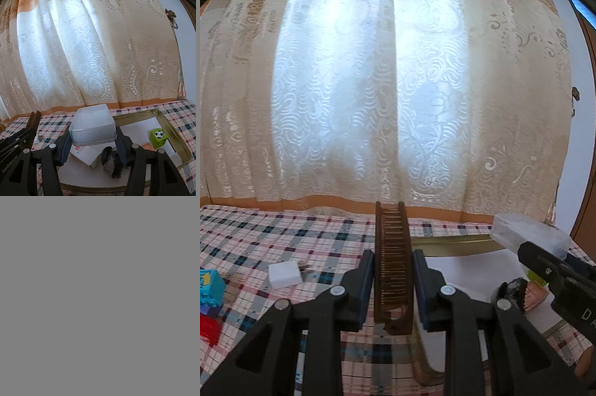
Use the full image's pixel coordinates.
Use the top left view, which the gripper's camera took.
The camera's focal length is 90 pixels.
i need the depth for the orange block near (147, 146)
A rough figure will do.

7 inches, roughly.

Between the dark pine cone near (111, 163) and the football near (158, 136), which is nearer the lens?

The dark pine cone, I think.

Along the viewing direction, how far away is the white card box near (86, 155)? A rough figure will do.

7 inches or so.

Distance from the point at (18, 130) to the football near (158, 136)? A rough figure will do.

About 25 inches apart.

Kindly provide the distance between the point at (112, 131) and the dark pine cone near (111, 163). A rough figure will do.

Roughly 4 inches.

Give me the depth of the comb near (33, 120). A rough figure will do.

6 inches from the camera.

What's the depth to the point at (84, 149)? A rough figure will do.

Estimated at 7 inches.

